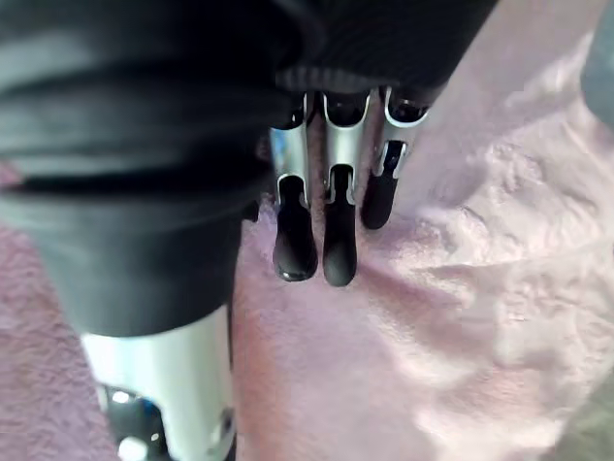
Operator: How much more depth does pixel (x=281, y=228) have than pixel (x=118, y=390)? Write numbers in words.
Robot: six centimetres
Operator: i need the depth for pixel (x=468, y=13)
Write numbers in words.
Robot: six centimetres
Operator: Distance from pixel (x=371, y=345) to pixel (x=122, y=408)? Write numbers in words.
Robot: twelve centimetres
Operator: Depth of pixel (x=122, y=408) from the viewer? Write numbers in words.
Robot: six centimetres
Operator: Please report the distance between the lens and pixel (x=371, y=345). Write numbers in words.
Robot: fifteen centimetres
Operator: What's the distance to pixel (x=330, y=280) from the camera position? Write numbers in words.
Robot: twelve centimetres
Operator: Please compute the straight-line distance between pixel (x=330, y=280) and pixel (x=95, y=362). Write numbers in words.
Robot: eight centimetres
